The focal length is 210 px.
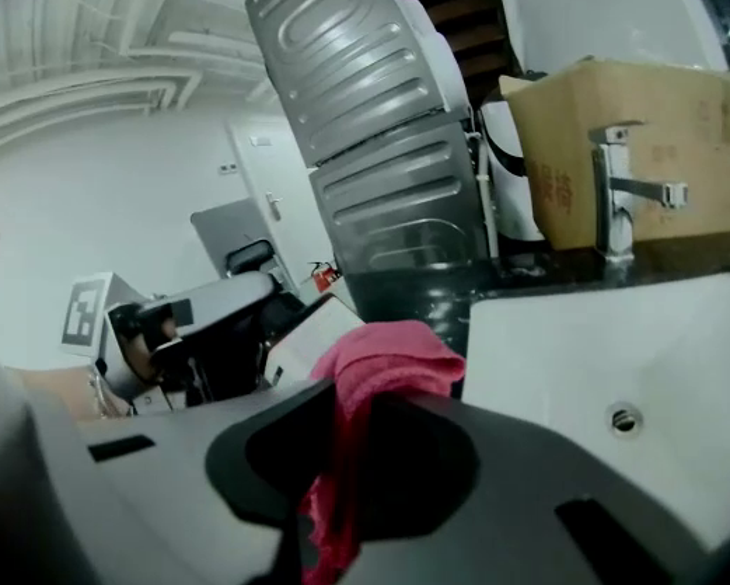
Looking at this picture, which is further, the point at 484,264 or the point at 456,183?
the point at 456,183

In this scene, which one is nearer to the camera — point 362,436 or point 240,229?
point 362,436

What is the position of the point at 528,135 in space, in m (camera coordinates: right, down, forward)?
(0.434, -0.396, 0.391)

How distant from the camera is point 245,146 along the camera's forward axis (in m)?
1.75

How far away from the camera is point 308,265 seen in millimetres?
2507

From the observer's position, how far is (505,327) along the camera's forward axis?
0.671 feet

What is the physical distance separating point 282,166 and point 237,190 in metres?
0.71

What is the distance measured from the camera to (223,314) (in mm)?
124

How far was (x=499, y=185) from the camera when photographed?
3.123 feet

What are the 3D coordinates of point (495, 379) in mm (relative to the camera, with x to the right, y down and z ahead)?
(112, 76, 162)

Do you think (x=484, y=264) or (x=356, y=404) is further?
(x=484, y=264)

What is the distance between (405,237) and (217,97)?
260.6 cm

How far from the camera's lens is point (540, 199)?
47.6cm

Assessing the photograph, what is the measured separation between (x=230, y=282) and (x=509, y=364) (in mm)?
237

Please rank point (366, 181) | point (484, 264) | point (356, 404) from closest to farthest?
point (356, 404)
point (484, 264)
point (366, 181)

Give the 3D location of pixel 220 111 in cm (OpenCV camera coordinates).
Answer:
(-147.5, -185.7, 145.1)

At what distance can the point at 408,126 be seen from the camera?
452 mm

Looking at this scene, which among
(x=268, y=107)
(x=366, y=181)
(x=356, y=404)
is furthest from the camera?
(x=268, y=107)

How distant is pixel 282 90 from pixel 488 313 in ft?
2.78

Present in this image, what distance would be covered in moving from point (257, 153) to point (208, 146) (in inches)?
21.91

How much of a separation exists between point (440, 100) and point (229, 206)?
177.8 centimetres

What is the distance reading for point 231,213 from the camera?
153.8 cm

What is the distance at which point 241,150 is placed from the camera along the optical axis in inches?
67.76
